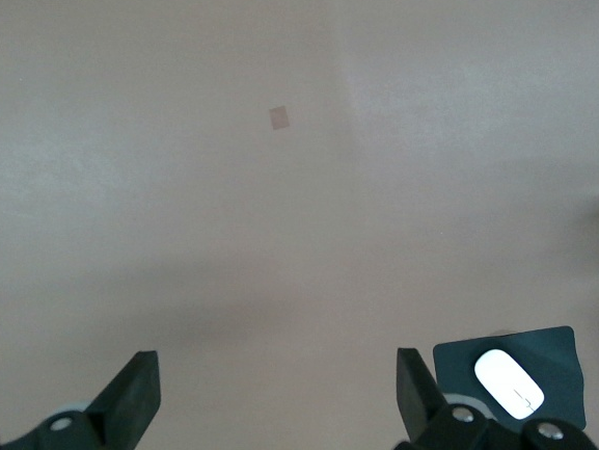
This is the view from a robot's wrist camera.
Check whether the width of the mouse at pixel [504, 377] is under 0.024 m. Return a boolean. False
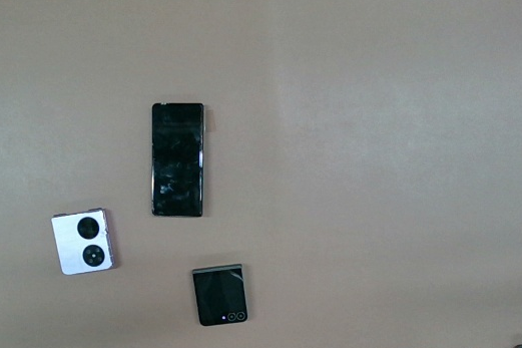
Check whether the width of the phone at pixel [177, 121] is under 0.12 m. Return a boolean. True
